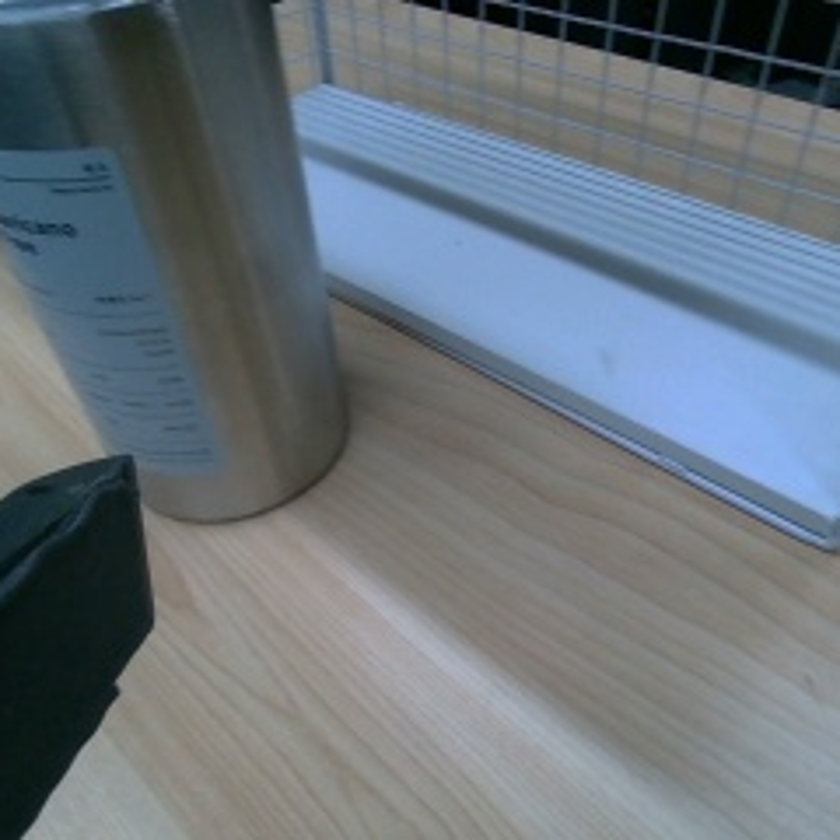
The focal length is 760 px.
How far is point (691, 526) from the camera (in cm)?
25.5
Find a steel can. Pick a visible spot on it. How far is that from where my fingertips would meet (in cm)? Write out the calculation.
Where the fingertips would meet: at (510, 464), depth ~ 11.2 cm
Steel can: at (152, 246), depth ~ 18.9 cm
Ahead = object depth - fingertip depth = 18.9 - 11.2 = 7.7 cm
Right of the fingertips ~ -8.3 cm
Down from the fingertips ~ -5.0 cm
Total distance = sqrt(ahead**2 + right**2 + down**2) = sqrt(7.7**2 + (-8.3)**2 + (-5.0)**2) = 12.4 cm
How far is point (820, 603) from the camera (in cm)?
23.3
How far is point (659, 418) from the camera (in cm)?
27.0
